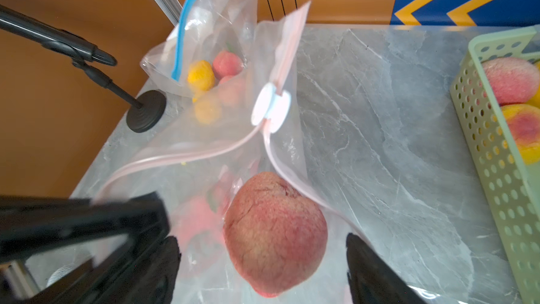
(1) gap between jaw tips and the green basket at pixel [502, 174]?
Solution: About 284 millimetres.
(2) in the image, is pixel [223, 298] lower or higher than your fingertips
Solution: Lower.
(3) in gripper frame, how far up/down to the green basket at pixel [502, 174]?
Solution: 48 millimetres down.
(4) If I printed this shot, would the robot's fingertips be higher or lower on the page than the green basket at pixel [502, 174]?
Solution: Lower.
